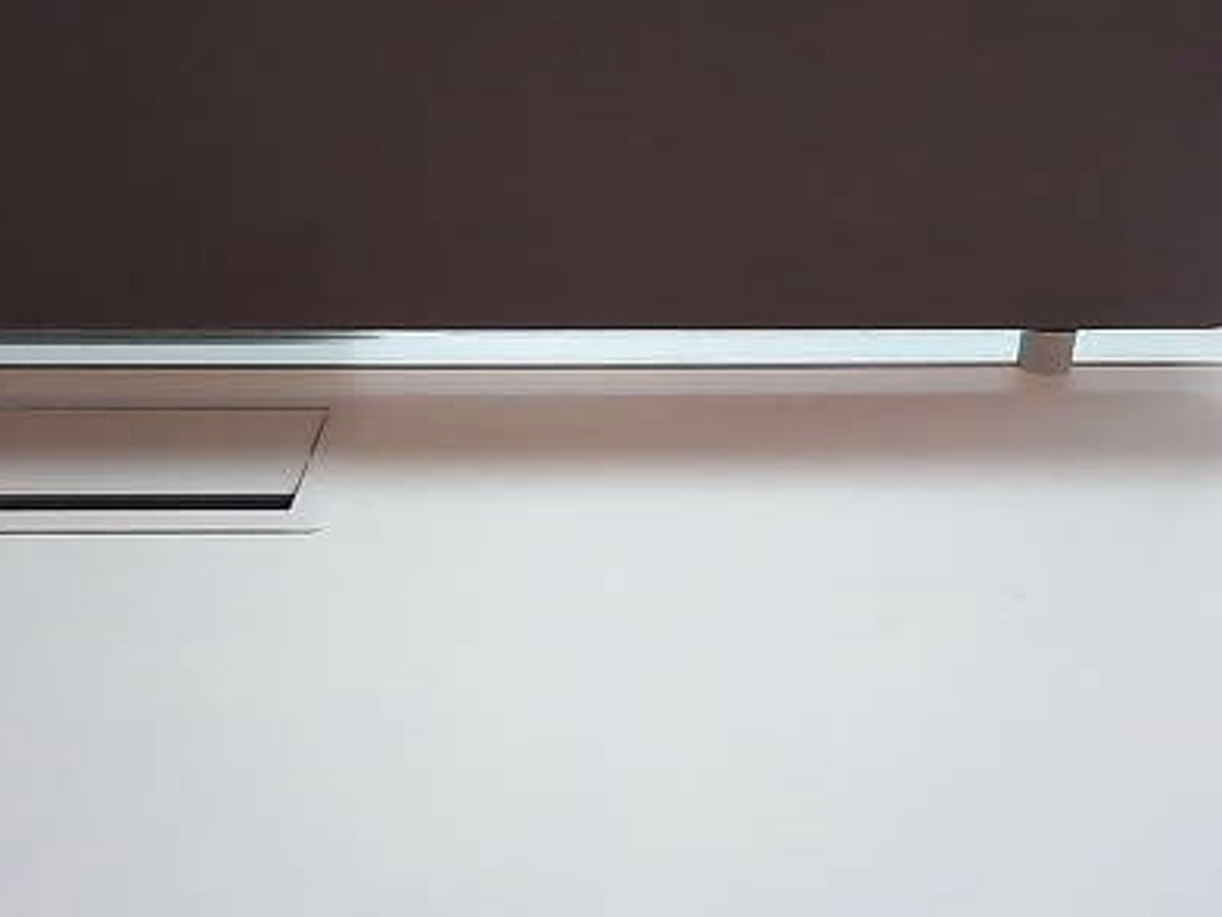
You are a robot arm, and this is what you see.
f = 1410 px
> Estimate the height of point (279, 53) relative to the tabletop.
About 5.7 inches.
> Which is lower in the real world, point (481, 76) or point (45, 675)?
Point (45, 675).
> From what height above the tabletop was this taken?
About 9.6 inches.
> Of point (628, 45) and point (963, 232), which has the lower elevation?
Point (963, 232).
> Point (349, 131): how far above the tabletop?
About 4.4 inches.
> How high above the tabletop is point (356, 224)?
About 2.8 inches.
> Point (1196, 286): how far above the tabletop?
About 1.7 inches.
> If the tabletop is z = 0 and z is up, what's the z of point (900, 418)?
About 0.0 inches.
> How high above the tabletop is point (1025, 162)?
About 4.0 inches.
